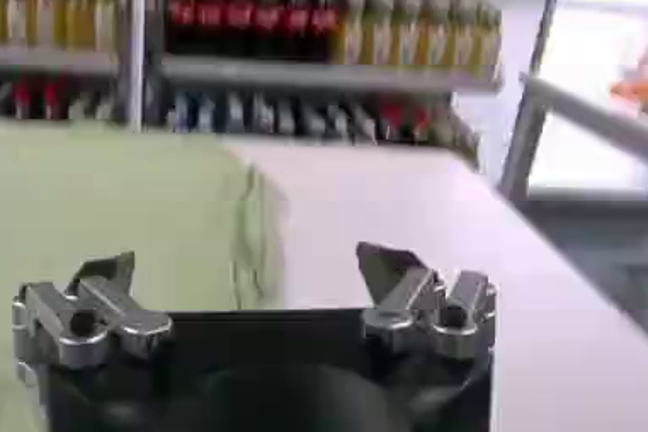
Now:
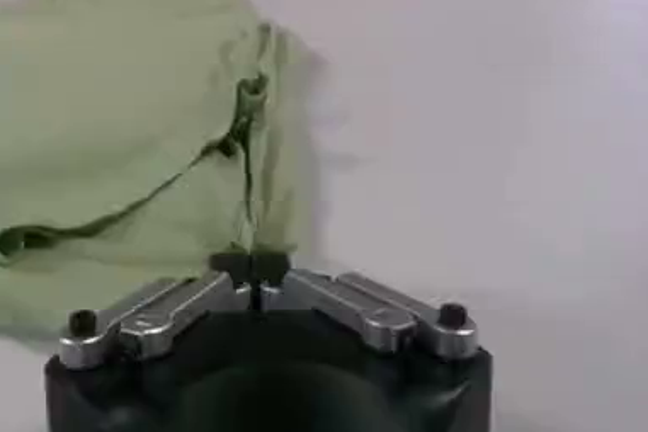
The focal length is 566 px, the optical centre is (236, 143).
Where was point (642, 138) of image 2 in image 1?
[449, 267]
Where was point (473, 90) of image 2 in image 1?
[356, 233]
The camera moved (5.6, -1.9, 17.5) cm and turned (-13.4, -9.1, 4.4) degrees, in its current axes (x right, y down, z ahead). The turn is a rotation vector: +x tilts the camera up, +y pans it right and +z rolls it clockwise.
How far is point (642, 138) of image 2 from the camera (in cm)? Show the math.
Same point in image 1: (449, 267)
Lens distortion: small
With the camera's turn undone = (449, 267) rotated by (13.4, 9.1, -4.4) degrees = (558, 116)
Disparity in x = 558 − 642 = -84 px
Pixels from centre = 558 − 236 = 322 px
Depth = (focal length × move right − pixels from centre × move ahead) ÷ disparity = (566 × 5.6 − 322 × 17.5) ÷ (-84) = (3169.6 − 5635) ÷ (-84) = -2465.4 ÷ (-84) = 29.4 cm
